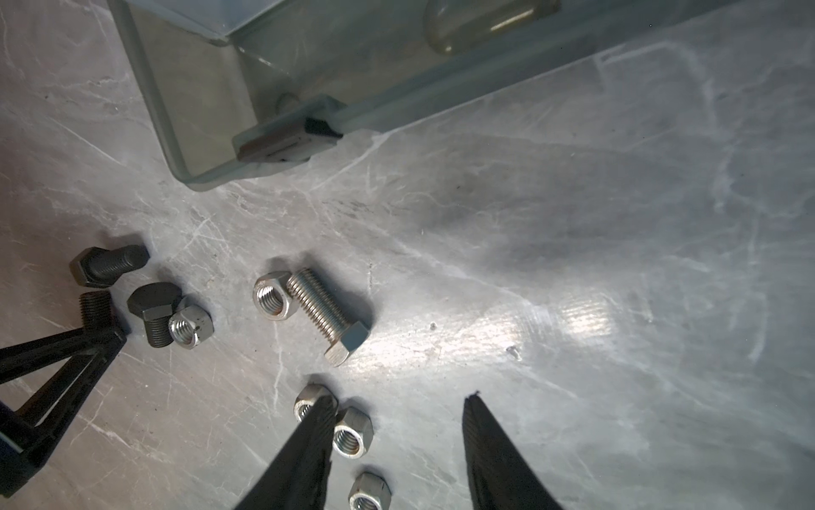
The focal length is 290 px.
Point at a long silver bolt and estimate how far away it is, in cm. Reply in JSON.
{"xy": [346, 333], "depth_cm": 14.3}
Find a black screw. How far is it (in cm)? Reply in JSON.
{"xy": [154, 300], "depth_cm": 18.2}
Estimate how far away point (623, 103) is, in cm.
10.7
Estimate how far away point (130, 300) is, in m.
0.178
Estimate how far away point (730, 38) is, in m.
0.095
